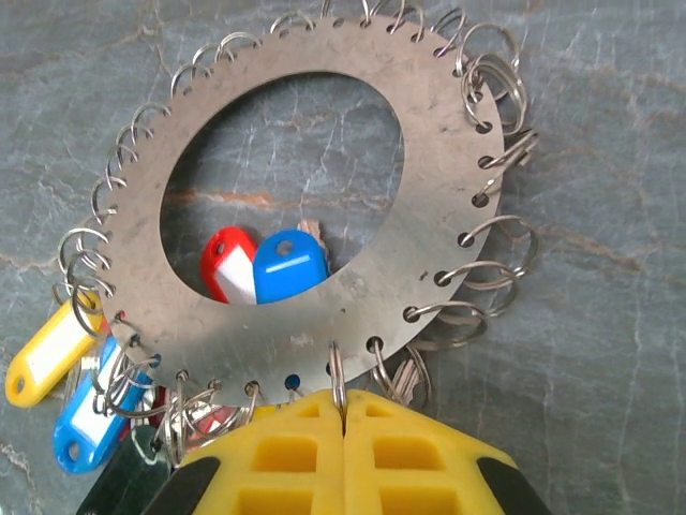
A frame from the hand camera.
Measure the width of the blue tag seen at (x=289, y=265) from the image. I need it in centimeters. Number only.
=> 2.2
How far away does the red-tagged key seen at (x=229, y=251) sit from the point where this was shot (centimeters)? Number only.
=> 13.7
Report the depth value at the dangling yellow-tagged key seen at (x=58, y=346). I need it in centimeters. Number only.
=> 15.0
